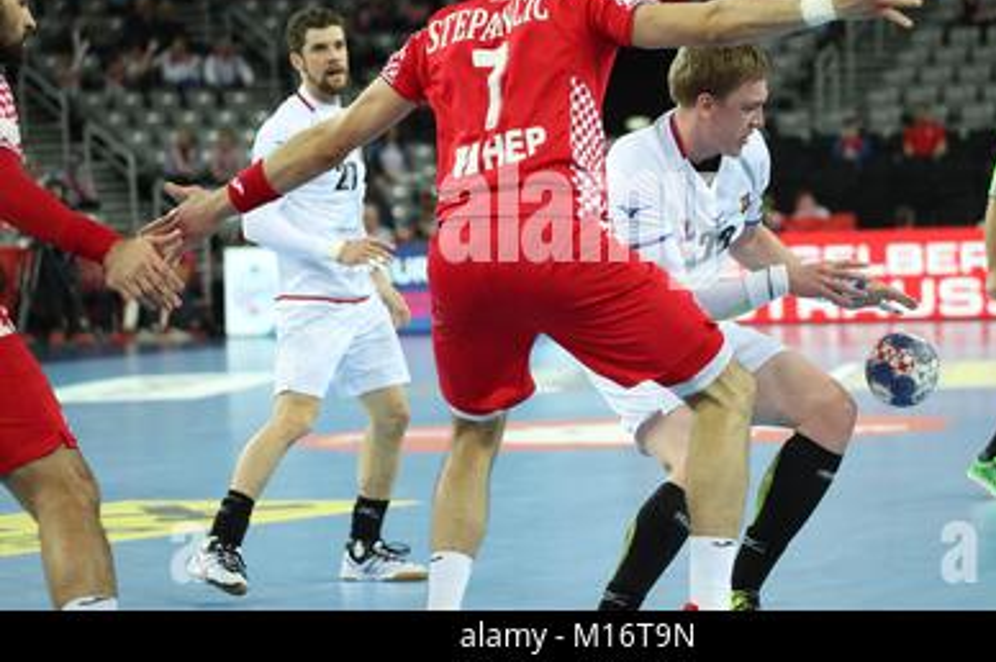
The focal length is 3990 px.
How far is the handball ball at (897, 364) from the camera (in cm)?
1484.4
